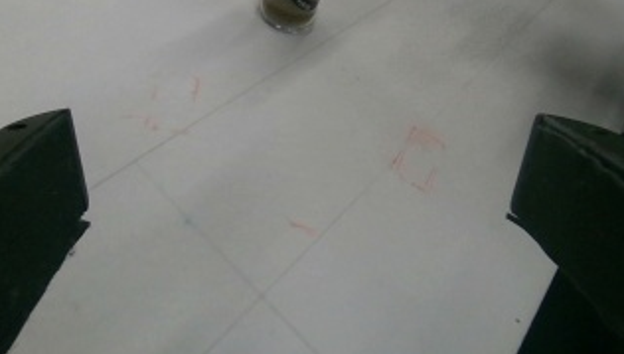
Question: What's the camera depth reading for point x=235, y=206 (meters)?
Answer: 0.215 metres

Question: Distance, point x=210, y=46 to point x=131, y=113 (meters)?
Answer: 0.073 metres

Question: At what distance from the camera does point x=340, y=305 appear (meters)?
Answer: 0.207 metres

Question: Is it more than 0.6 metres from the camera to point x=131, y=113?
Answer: No

